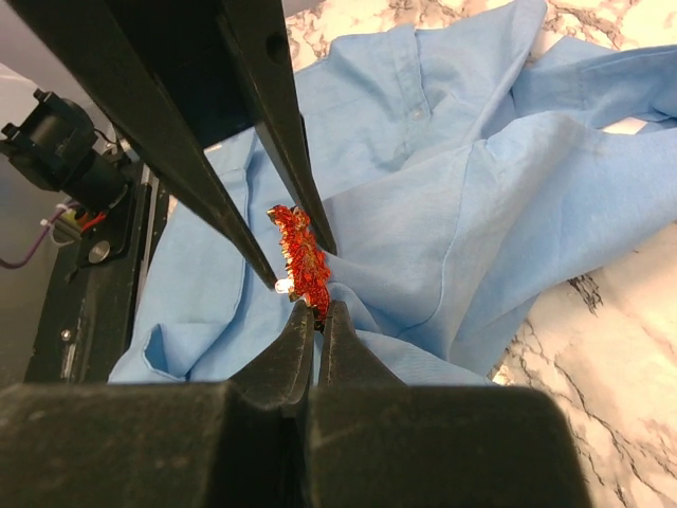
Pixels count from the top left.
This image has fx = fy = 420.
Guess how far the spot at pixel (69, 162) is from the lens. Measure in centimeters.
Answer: approx. 45.0 cm
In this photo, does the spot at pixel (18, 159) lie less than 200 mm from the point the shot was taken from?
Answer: nope
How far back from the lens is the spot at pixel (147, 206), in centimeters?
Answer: approx. 52.0 cm
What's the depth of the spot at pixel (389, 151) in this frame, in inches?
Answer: approx. 16.3 in
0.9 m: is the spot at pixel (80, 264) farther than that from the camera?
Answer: nope
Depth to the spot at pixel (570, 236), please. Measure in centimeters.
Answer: approx. 25.5 cm
